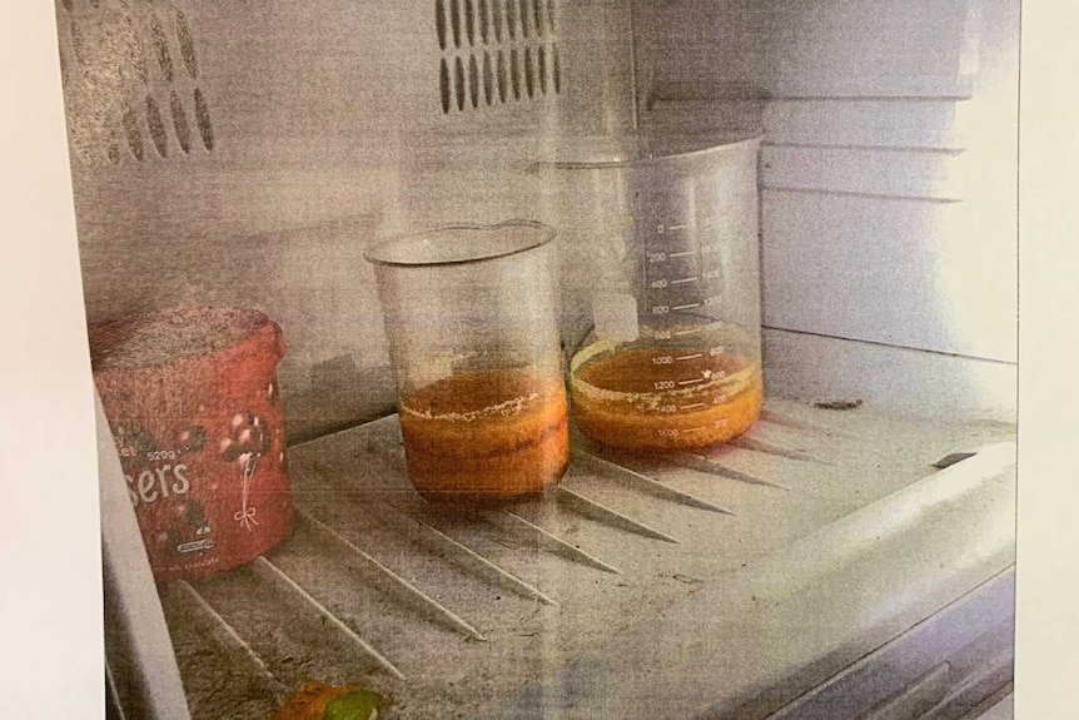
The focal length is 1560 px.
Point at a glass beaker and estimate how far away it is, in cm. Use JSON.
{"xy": [665, 294], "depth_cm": 98.3}
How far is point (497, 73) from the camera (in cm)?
95.0
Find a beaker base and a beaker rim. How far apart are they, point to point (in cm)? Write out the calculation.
Beaker base: at (672, 413), depth ≈ 98.5 cm
Beaker rim: at (461, 251), depth ≈ 95.9 cm
Offset in the image plane ≈ 16.7 cm
Depth offset = 98.5 - 95.9 = 2.6 cm
Distance = √(offset in the image plane² + depth offset²) = √(16.7² + 2.6²) = 16.9 cm
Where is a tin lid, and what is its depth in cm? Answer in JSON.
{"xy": [177, 337], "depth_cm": 94.8}
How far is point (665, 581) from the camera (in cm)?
96.6
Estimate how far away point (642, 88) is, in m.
0.965
